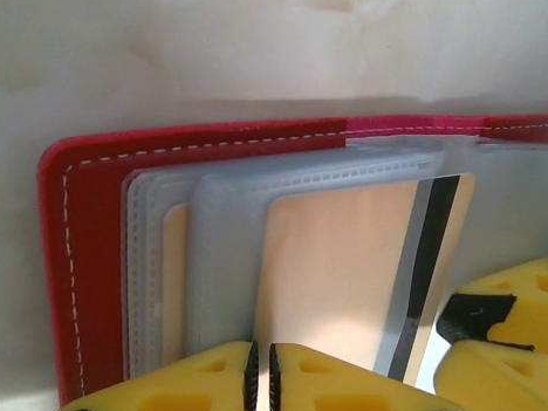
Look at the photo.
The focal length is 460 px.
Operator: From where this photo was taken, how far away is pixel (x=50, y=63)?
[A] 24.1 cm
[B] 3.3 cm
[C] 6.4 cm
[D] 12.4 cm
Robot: C
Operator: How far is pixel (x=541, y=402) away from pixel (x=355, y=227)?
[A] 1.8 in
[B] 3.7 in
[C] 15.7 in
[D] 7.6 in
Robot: A
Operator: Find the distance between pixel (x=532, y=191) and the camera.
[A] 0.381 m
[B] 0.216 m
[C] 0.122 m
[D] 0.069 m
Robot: C
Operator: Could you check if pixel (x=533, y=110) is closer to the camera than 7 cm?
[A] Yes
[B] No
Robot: B
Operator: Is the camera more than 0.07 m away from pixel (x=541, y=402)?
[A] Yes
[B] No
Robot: A
